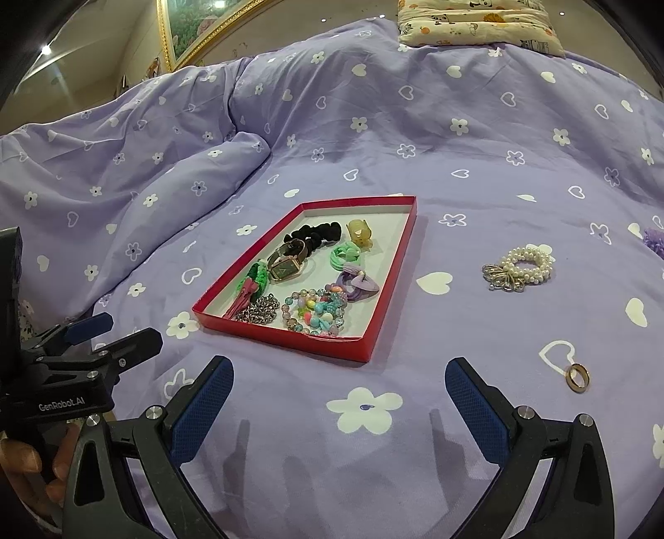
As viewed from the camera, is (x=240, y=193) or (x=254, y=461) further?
(x=240, y=193)

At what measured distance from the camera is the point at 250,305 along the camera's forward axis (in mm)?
274

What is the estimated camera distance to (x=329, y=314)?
9.17 inches

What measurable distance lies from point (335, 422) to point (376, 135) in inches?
23.31

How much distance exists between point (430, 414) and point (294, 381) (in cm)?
9.4

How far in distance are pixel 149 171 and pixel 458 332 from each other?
0.89 metres

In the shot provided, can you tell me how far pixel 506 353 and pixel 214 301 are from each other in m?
0.31

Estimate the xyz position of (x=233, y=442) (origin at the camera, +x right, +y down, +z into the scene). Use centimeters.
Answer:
(-6.3, 9.6, 12.4)

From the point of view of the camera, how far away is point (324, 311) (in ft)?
0.81

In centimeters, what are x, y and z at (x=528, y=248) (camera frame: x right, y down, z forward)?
(21.6, -4.1, 22.8)

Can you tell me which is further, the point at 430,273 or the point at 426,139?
the point at 426,139

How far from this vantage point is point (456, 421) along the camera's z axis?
12.1 cm

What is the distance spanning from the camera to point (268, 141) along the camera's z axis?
2.406 feet

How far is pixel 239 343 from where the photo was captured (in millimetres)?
222

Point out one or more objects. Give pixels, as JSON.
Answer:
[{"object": "cream patterned pillow", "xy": [477, 23]}, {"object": "gold ring", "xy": [578, 377]}, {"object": "pearl bracelet", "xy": [525, 265]}]

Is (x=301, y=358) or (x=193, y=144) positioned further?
(x=193, y=144)

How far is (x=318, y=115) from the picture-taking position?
1.905 ft

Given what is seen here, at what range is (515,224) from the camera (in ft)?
0.93
